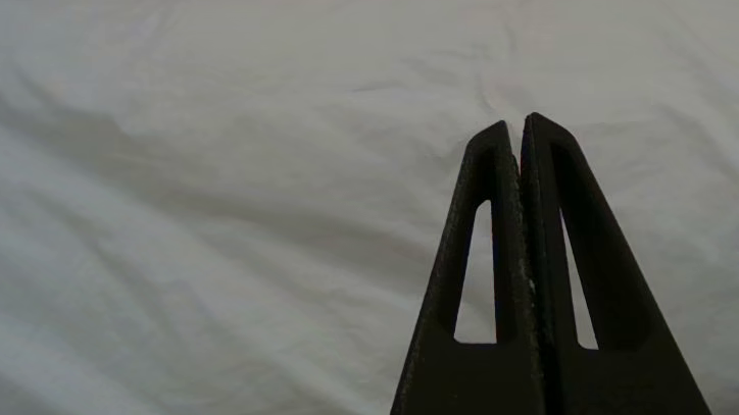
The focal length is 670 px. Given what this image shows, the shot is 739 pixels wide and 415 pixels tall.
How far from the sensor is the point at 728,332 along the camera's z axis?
412 millimetres

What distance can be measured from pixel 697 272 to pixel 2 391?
0.493 metres

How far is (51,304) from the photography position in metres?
0.537

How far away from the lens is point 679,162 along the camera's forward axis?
414 mm

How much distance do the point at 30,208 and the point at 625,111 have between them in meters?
0.444

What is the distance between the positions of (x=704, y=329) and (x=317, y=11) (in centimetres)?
36.9

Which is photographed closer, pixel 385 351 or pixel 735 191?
pixel 735 191

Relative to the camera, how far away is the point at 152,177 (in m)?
0.519

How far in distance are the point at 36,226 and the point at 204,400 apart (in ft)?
0.598

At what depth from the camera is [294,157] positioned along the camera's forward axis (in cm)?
48.2

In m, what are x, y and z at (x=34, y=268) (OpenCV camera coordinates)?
(-0.247, 0.044, 0.538)

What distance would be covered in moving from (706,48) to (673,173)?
0.104 m

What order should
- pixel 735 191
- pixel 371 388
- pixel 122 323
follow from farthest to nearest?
pixel 122 323 > pixel 371 388 > pixel 735 191

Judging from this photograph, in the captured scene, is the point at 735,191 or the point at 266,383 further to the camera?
the point at 266,383

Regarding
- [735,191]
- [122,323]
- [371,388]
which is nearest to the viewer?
[735,191]

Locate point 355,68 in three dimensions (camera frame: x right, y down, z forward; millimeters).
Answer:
(-8, -102, 489)

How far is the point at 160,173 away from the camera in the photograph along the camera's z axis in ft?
1.693

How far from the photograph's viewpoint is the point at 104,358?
534 mm

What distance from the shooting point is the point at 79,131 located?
526 mm

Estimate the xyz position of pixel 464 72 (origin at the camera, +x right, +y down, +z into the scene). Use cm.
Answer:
(7.0, -9.7, 46.9)

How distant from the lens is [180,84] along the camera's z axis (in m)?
0.511

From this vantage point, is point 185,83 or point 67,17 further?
point 67,17

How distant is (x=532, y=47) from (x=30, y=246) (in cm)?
40.3
